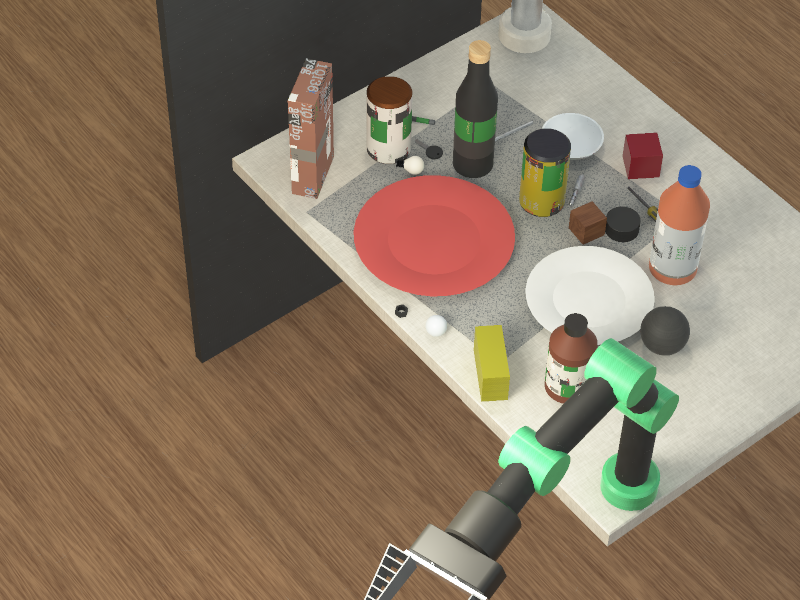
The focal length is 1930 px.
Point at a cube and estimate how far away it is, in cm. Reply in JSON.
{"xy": [587, 222], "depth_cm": 272.5}
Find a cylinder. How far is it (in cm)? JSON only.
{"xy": [622, 224], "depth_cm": 274.3}
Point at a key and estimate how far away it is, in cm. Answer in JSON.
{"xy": [431, 150], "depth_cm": 285.7}
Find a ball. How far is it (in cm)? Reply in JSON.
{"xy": [436, 325], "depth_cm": 261.6}
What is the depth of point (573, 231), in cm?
275.7
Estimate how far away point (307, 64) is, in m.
2.702
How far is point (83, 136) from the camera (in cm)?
374.6
